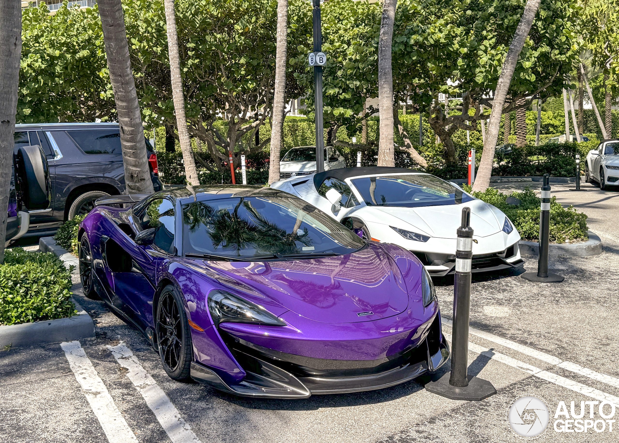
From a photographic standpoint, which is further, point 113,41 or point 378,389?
point 113,41

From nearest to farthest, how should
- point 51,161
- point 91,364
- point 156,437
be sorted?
point 156,437
point 91,364
point 51,161

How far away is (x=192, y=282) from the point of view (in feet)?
13.6

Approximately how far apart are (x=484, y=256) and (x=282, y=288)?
3393 mm

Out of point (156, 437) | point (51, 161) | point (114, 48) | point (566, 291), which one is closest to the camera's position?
point (156, 437)

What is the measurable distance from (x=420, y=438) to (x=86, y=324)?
3.15 meters

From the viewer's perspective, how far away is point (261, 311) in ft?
12.5

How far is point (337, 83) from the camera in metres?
18.6

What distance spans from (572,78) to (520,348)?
18.4 meters

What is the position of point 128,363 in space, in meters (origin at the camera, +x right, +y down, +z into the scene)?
(-1.38, 1.09, 4.73)

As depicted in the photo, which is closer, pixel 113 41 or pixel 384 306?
pixel 384 306

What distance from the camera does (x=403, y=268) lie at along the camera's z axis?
4648mm

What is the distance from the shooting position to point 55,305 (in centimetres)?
530

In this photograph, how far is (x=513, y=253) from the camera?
23.1ft

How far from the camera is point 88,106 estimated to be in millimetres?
23328

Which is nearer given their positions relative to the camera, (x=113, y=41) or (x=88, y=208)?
(x=113, y=41)

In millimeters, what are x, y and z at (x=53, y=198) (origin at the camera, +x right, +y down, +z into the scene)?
(-4126, -365, 9984)

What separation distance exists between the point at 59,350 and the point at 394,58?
1501cm

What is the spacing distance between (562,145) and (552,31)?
18.7 ft

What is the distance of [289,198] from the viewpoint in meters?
5.68

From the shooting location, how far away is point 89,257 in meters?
6.34

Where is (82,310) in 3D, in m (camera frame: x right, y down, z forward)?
(-2.09, 0.82, 5.72)

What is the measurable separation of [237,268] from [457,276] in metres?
1.50
